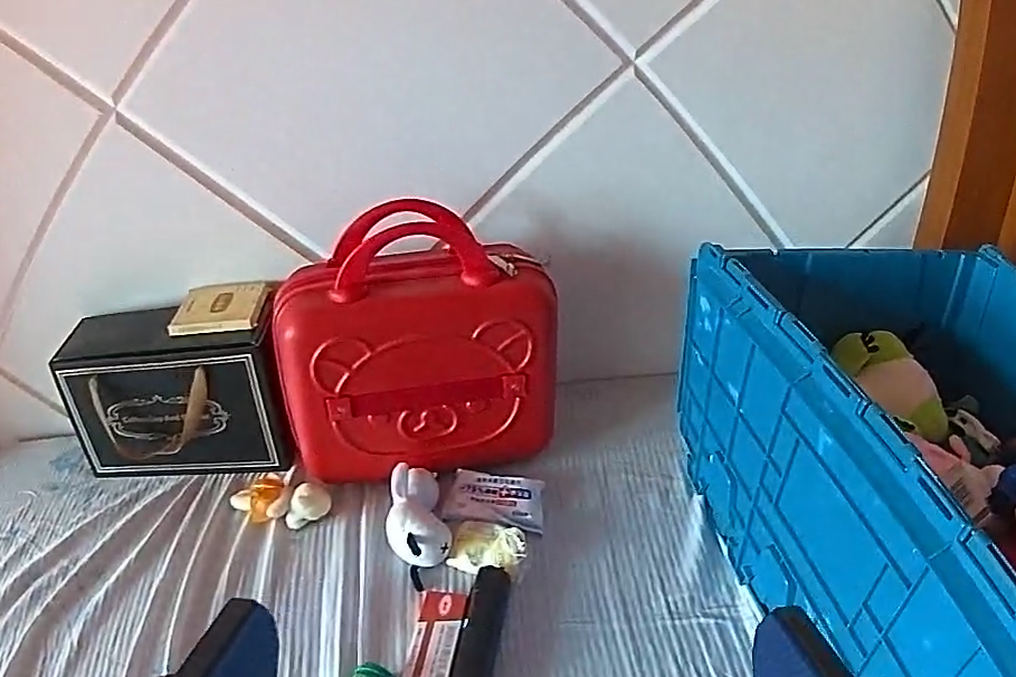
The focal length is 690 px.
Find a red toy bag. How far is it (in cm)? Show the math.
Pixel: (401, 356)
Edges: (276, 355), (556, 317)
Size in the image = sqrt((556 - 276)**2 + (355 - 317)**2) = 283 px
Real size ~ 28.6 cm
Distance from the camera = focal length * real size / size in the image = 690 * 28.6 / 283 = 69.7 cm
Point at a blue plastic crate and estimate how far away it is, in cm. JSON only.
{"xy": [831, 517], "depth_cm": 42.5}
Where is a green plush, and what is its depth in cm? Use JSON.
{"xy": [874, 361], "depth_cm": 64.5}
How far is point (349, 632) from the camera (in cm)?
62.2
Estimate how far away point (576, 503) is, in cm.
76.3
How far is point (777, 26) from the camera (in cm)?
67.8
